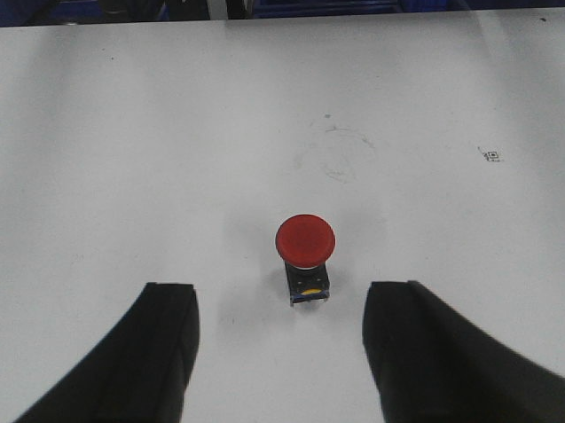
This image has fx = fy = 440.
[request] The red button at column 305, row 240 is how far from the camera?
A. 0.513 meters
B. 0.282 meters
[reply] B. 0.282 meters
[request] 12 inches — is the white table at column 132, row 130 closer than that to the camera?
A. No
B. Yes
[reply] A. No
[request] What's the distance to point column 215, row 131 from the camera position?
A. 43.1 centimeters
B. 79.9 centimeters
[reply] A. 43.1 centimeters
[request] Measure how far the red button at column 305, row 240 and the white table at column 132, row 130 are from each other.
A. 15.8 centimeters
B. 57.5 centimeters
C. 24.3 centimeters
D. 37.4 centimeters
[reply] C. 24.3 centimeters
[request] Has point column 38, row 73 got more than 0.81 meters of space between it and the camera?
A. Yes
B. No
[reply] B. No
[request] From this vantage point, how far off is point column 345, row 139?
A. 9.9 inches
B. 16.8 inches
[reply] B. 16.8 inches
